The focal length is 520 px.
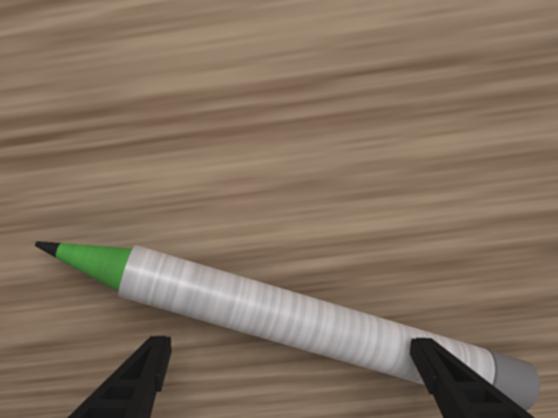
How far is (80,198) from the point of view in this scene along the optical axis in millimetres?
142

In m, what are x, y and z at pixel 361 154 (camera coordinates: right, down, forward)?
(0.022, -0.015, 0.141)

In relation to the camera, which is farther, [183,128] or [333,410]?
[333,410]

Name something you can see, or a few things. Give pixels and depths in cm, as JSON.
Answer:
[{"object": "marker", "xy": [282, 314], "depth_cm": 14.1}]

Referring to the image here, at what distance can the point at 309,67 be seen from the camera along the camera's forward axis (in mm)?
132

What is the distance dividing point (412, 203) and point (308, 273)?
35 millimetres

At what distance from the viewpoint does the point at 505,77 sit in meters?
0.135

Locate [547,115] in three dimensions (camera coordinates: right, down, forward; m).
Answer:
(0.069, -0.024, 0.139)

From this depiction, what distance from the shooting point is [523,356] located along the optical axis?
164mm

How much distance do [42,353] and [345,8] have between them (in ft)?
0.444

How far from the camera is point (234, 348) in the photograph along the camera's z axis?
161 mm

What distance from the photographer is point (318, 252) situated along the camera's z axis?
15.0 centimetres

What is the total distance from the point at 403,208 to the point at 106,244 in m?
0.085

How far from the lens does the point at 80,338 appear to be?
158mm

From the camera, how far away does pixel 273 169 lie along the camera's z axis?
141 millimetres
